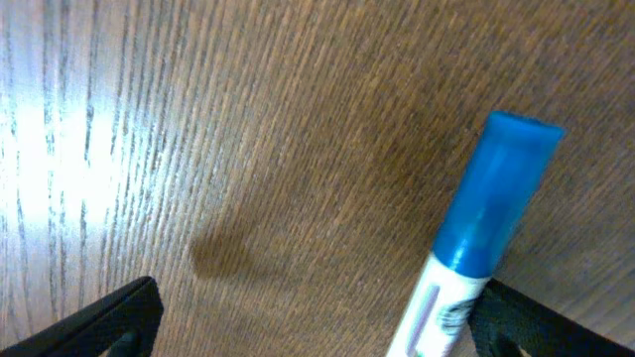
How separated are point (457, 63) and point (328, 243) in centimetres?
6.0

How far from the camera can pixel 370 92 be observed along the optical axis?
0.079 m

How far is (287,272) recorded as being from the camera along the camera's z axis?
10.4 centimetres

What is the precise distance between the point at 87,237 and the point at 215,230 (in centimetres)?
4.5

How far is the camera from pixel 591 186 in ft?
0.276

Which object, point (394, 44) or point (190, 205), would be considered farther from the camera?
point (190, 205)

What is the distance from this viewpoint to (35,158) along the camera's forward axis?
94 mm

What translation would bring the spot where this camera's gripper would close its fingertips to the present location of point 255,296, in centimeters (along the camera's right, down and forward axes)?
(-2.0, 0.6, 1.4)

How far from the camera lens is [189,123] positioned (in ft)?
0.287

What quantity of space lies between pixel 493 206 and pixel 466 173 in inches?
0.40

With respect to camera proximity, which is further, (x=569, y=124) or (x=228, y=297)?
(x=228, y=297)

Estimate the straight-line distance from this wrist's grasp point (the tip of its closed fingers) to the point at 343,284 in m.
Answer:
0.012

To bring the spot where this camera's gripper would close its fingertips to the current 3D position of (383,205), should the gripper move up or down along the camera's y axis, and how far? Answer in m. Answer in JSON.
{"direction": "up", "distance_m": 0.026}

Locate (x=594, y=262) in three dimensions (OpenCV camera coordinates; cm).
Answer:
(8.1, 2.4, 9.3)

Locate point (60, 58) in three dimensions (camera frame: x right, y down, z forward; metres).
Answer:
(-0.067, -0.031, 0.082)

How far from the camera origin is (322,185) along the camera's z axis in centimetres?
9.0

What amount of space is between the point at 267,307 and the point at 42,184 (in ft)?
0.265

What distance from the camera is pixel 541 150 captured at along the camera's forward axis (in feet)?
0.223

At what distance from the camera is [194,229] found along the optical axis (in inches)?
3.95

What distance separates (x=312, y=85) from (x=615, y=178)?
0.082 m

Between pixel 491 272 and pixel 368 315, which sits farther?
pixel 368 315

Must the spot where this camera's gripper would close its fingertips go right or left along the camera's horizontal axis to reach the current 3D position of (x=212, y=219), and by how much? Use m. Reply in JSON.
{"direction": "left", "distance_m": 0.031}

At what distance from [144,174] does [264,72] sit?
0.047 meters

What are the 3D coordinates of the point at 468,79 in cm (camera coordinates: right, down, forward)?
(3.6, -2.4, 7.6)

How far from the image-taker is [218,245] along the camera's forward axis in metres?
0.102
